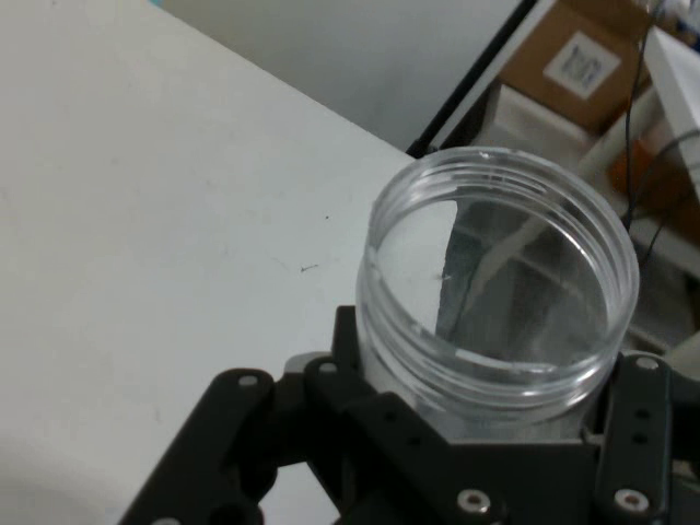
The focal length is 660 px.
The camera sees the cardboard box located at (580, 54) at a depth of 119 cm.
The range from the camera to the surface at (225, 317) is 56 cm.
From the surface at (594, 155) to the cardboard box located at (580, 54) it is 21 cm.
Looking through the camera, the surface at (594, 155) is about 111 cm away.
In camera coordinates, the surface at (46, 266) has a depth of 52 cm.
Measured from the camera, the surface at (30, 164) is 56 cm away.
The surface at (148, 354) has a depth from the camera of 51 cm.
